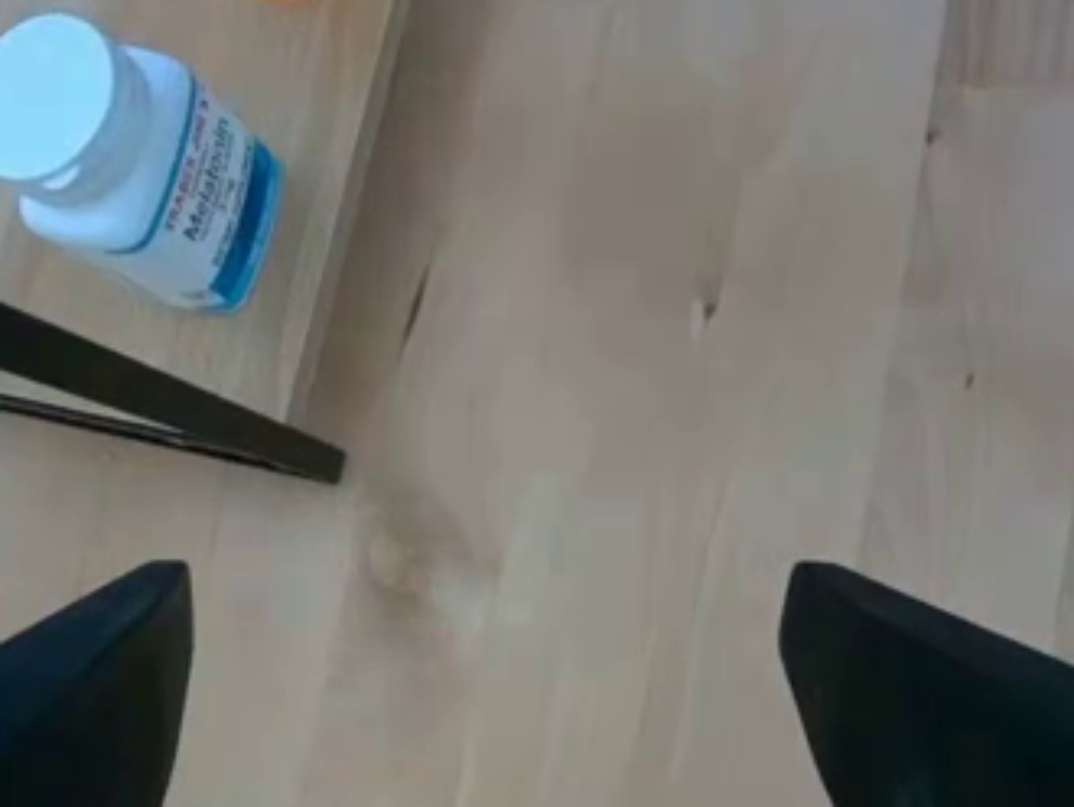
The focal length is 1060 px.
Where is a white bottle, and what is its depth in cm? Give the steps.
Pixel: (135, 167)
Edge pixels: (76, 251), (175, 61)
Apparent size = √((175 − 76)² + (251 − 61)²) = 214 px
Real size ≈ 5.1 cm
Depth = focal length × real size ÷ apparent size = 1060 × 5.1 ÷ 214 = 25.3 cm
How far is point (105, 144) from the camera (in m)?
0.229
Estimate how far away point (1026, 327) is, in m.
0.276
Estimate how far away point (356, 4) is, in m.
0.305
